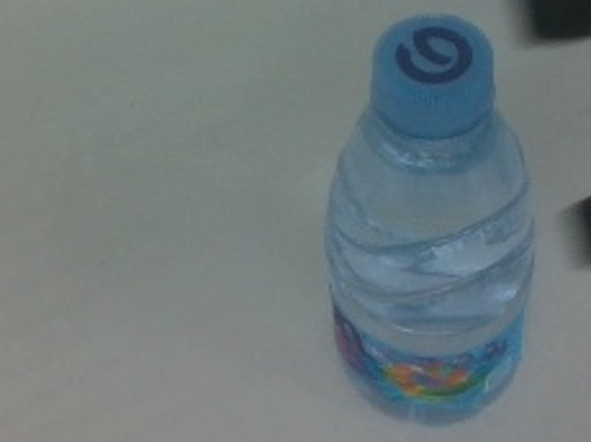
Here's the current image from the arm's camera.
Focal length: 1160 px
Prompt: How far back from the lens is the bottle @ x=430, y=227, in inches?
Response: 13.0 inches

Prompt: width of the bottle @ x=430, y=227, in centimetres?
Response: 6.1 centimetres

